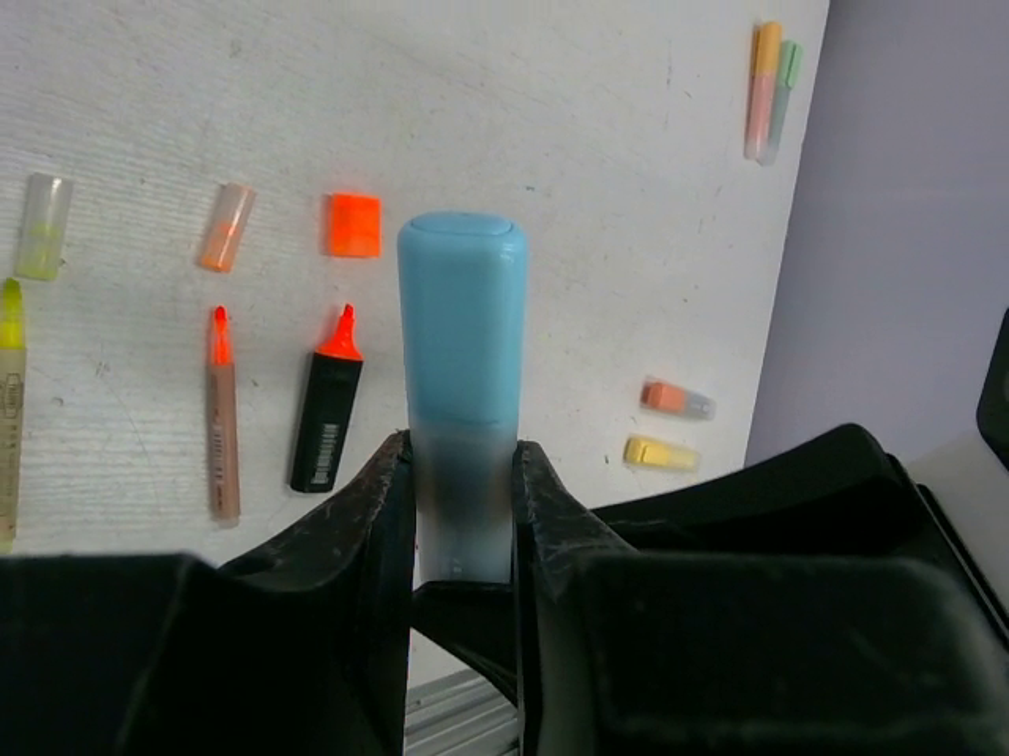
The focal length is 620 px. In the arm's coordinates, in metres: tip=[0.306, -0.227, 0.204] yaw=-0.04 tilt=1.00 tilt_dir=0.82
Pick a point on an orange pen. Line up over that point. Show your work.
Orange pen: pixel (226, 507)
Spot straight below the gripper: (187, 363)
Error right in the picture: about 0.010 m
Error up in the picture: about -0.071 m
Picture right, in the arm's axes = (cos(yaw), sin(yaw)) = (cos(-0.04), sin(-0.04)) = (0.999, -0.040)
Picture up, in the arm's axes = (-sin(yaw), cos(yaw)) = (0.040, 0.999)
Move = error right * picture right + error up * picture up = 0.010 * (0.999, -0.040) + (-0.071) * (0.040, 0.999) = (0.007, -0.071) m
Goal = tip + move = (0.306, -0.227) + (0.007, -0.071) = (0.313, -0.298) m
Length of the move = sqrt(0.007^2 + (-0.071)^2) = 0.071 m
Already lined up (within 0.02 m)? 0.071 >= 0.02, so no
